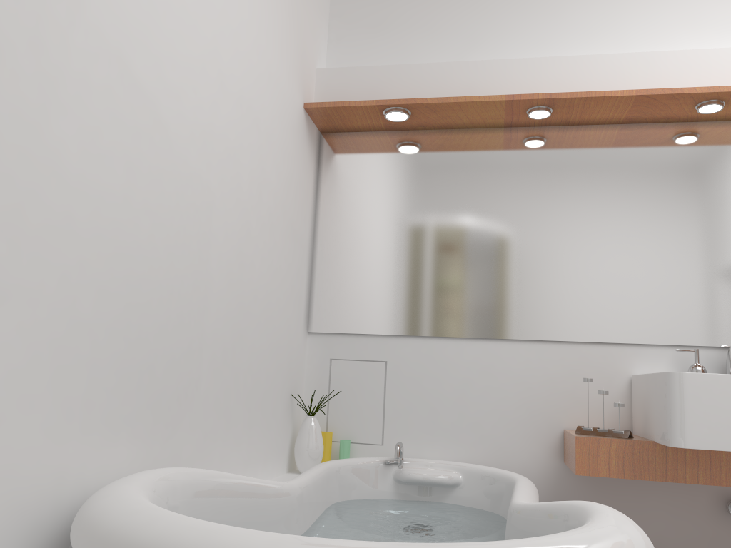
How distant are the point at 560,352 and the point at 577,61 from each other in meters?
1.15

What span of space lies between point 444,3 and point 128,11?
5.96 feet

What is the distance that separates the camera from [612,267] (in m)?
2.47

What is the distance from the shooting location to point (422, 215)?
104 inches

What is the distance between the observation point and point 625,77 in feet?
8.06

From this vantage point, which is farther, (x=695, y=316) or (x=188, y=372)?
(x=695, y=316)

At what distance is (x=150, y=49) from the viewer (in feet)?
4.70

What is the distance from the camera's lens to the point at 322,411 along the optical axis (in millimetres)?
2506

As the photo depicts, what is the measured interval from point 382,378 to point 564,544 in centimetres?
175

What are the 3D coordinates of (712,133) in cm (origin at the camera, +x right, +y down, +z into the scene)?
(136, -55, 248)

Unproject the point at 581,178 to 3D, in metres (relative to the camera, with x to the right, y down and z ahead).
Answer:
(0.87, -0.38, 2.55)

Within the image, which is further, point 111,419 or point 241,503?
point 241,503

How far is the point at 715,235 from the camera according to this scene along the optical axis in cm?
242

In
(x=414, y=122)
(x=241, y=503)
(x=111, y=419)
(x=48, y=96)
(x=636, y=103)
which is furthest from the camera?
(x=414, y=122)

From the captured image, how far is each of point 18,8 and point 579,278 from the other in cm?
207

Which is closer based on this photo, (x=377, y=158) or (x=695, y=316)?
(x=695, y=316)

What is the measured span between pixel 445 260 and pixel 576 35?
1.11 meters

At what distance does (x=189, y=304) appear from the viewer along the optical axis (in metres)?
1.63

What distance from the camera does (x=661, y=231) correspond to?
2455 millimetres

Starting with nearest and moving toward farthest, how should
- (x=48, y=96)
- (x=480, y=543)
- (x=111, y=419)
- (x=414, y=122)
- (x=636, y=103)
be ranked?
1. (x=480, y=543)
2. (x=48, y=96)
3. (x=111, y=419)
4. (x=636, y=103)
5. (x=414, y=122)

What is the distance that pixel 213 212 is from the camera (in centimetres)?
176

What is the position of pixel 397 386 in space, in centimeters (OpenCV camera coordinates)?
(13, 45, 256)

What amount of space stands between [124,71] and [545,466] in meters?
1.97
